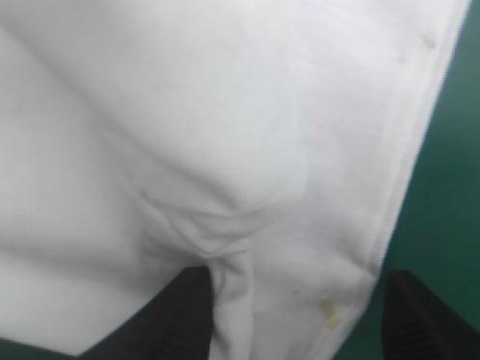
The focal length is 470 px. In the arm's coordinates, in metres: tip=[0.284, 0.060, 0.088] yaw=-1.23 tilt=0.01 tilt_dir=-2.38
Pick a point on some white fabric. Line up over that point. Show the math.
White fabric: at (247, 69)
Spot straight below the gripper: (297, 281)
Offset right in the picture: about -0.013 m
Offset up in the picture: about 0.058 m
Picture right, in the arm's axes = (cos(yaw), sin(yaw)) = (cos(-1.23), sin(-1.23)) = (0.334, -0.942)
Picture up, in the arm's axes = (-sin(yaw), cos(yaw)) = (0.942, 0.334)
Move = offset right * picture right + offset up * picture up = -0.013 * (0.334, -0.942) + 0.058 * (0.942, 0.334) = (0.050, 0.032) m
Target = tip + move = (0.284, 0.060) + (0.050, 0.032) = (0.334, 0.092) m
Distance to move = sqrt(0.050^2 + 0.032^2) = 0.059 m
Lined up to begin with (within 0.02 m)? 0.059 >= 0.02, so no
